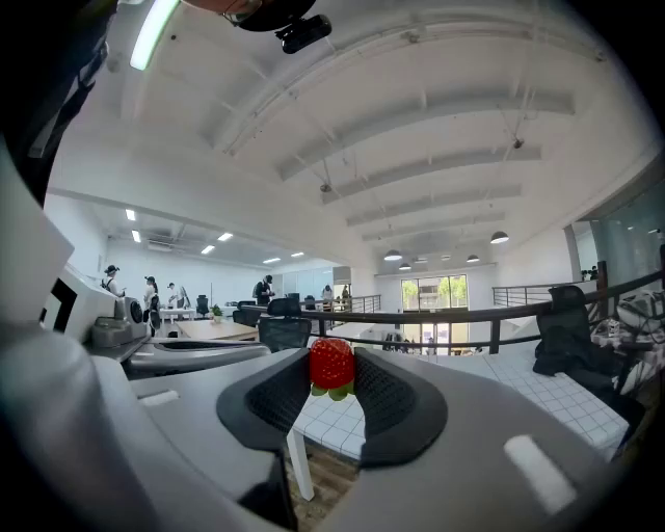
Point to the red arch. I don't see any red arch in this image.
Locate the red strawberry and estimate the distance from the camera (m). x=333, y=368, 0.09 meters
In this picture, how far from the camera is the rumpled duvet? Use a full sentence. I don't see a rumpled duvet.
